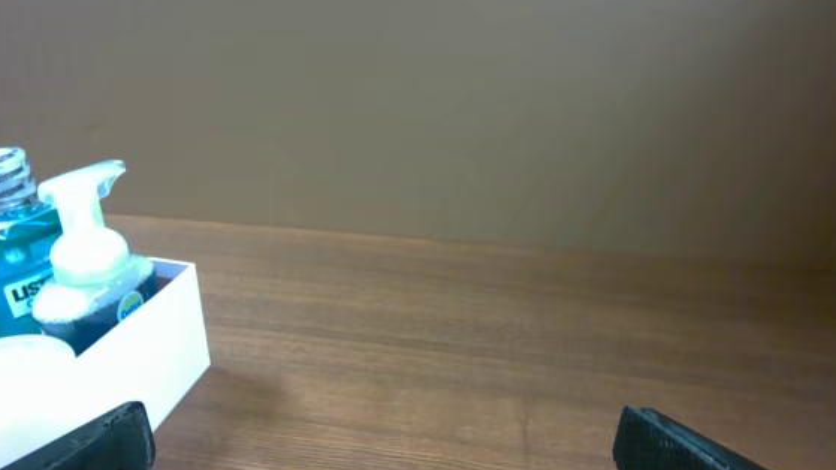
Question: How far is the box at (147, 361) displaced sideways from the gripper fingers? Measure in cm.
Answer: About 16 cm left, I think.

Question: From the fingertips, how far forward (along the gripper axis) is the box at (147, 361)? Measure in cm.
Answer: 18 cm along the approach axis.

Question: Give the lateral move that would center the gripper on the blue bottle at (0, 244). Measure in cm.
Answer: Best guess: 24 cm left.

